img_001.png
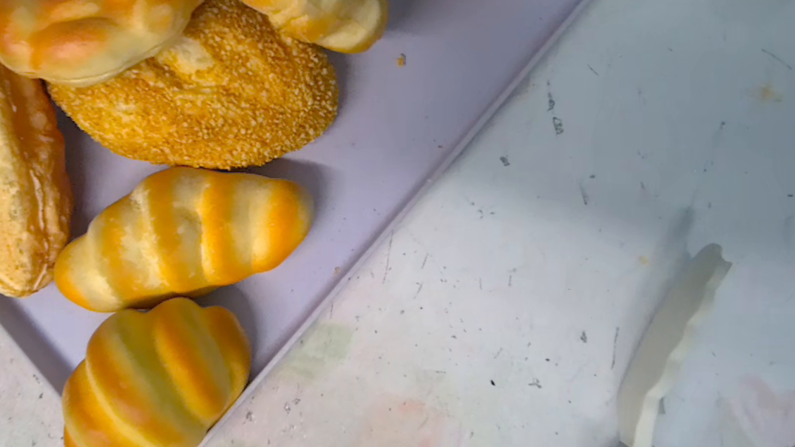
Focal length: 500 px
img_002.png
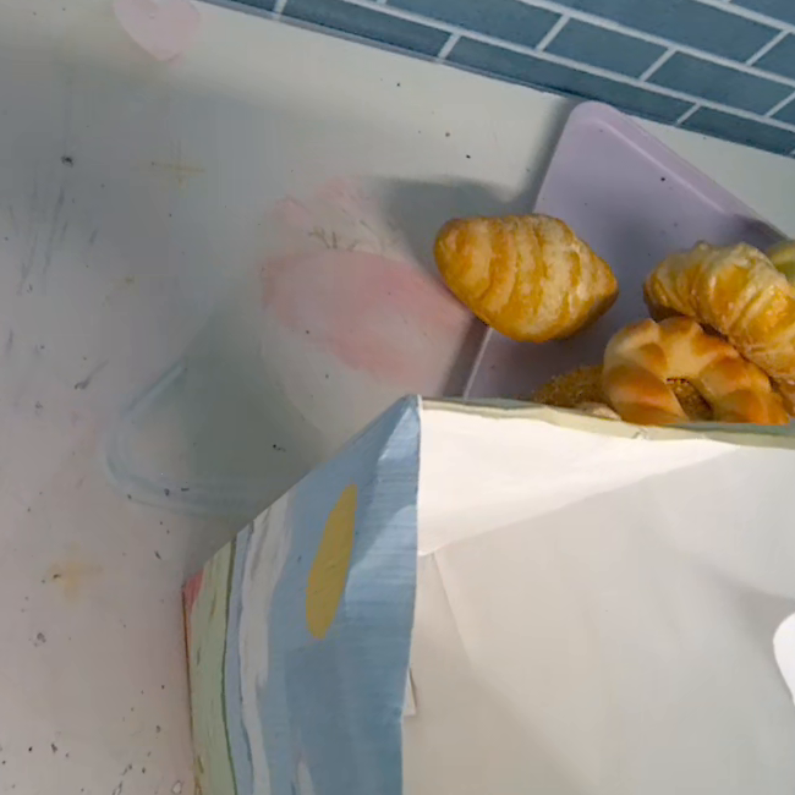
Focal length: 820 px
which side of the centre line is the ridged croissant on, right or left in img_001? Left
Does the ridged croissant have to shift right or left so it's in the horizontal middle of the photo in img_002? Left
